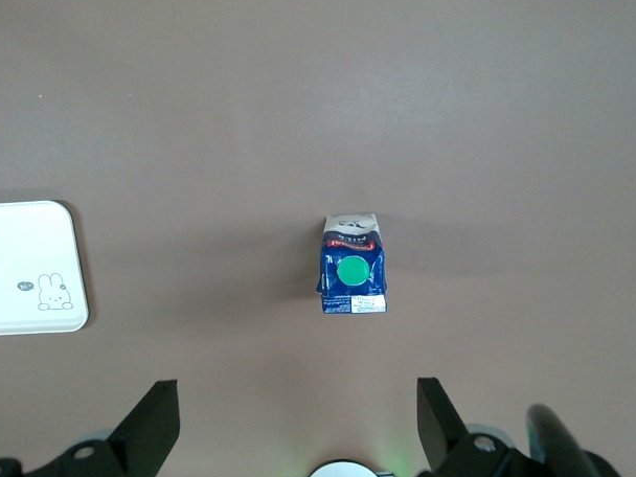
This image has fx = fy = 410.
Which way is the milk at pixel x=351, y=276 from the fingertips, left or right, and how far? -> For the milk at pixel x=351, y=276: 4.3 centimetres right.
Forward gap along the tool axis between gripper tips and the milk at pixel x=351, y=276? -> Approximately 27.4 centimetres.
